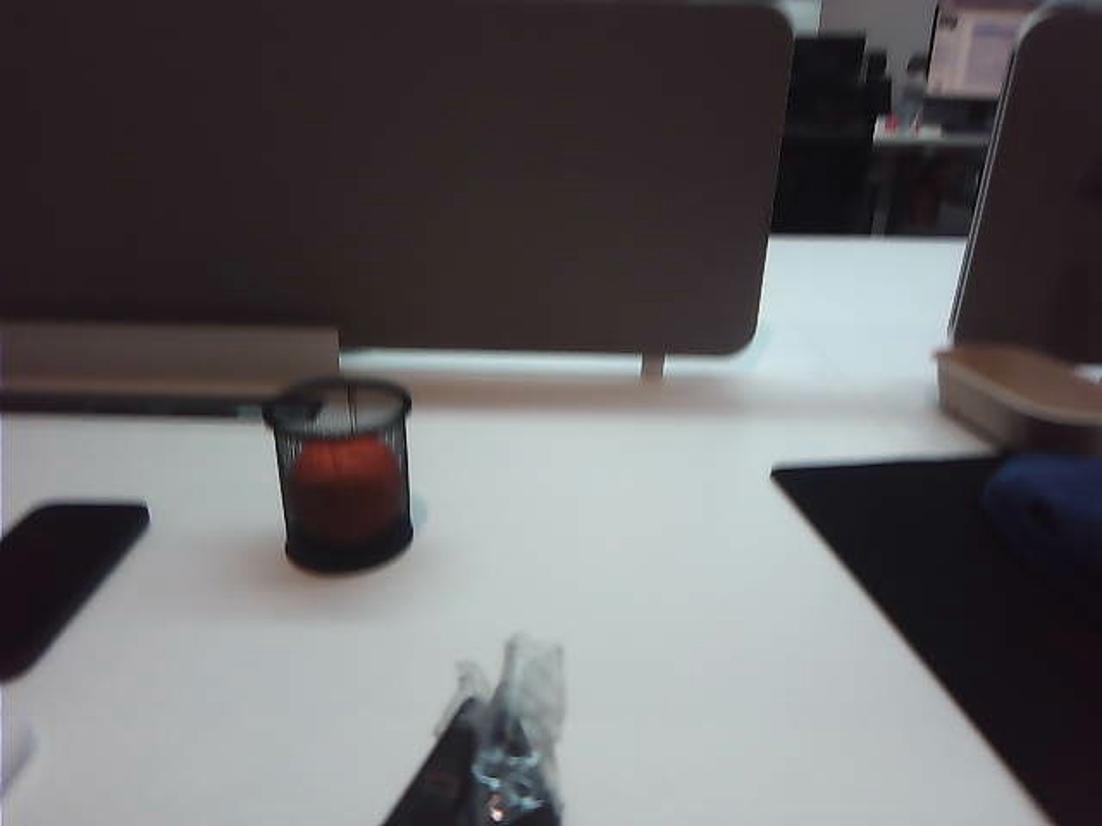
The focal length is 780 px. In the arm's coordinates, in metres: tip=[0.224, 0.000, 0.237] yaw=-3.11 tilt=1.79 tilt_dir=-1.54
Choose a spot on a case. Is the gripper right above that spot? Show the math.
Case: at (7, 758)
Going straight down, the gripper lands: below the picture
Offset right in the picture ~ -0.249 m
Offset up in the picture ~ 0.205 m
Picture right, in the arm's axes = (cos(yaw), sin(yaw)) = (cos(-3.11), sin(-3.11)) = (-1.000, -0.032)
Picture up, in the arm's axes = (-sin(yaw), cos(yaw)) = (0.032, -1.000)
Move = offset right * picture right + offset up * picture up = -0.249 * (-1.000, -0.032) + 0.205 * (0.032, -1.000) = (0.256, -0.197) m
New position = tip + move = (0.224, 0.000) + (0.256, -0.197) = (0.480, -0.197) m
Length of the move = sqrt(0.256**2 + (-0.197)**2) = 0.323 m
Lined up (within 0.02 m)? 0.323 >= 0.02, so no
